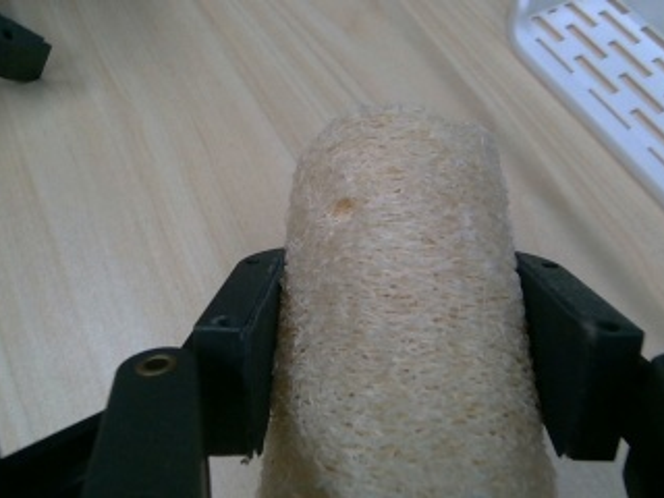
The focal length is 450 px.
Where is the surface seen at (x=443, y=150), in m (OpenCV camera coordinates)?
(0.017, -0.015, 0.070)

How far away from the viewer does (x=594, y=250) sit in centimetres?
14.3

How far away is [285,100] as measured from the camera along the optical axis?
17.2cm

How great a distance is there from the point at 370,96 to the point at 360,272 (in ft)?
0.413

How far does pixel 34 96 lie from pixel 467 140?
177 millimetres

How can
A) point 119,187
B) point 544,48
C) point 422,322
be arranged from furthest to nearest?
point 544,48
point 119,187
point 422,322

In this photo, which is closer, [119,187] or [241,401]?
[241,401]

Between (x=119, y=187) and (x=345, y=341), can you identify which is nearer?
(x=345, y=341)

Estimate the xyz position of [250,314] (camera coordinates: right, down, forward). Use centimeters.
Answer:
(-1.2, 1.0, 6.9)

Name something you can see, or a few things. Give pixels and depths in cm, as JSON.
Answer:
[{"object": "tan loofah sponge", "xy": [399, 270], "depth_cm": 6.2}]

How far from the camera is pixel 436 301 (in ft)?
0.197

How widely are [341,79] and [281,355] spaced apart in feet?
0.437

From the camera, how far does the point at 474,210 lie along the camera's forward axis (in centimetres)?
6.8

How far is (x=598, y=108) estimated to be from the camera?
0.534ft

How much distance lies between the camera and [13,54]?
161 millimetres

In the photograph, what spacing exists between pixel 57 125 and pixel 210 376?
149 millimetres

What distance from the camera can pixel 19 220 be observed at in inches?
6.05

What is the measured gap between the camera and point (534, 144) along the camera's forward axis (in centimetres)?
16.2
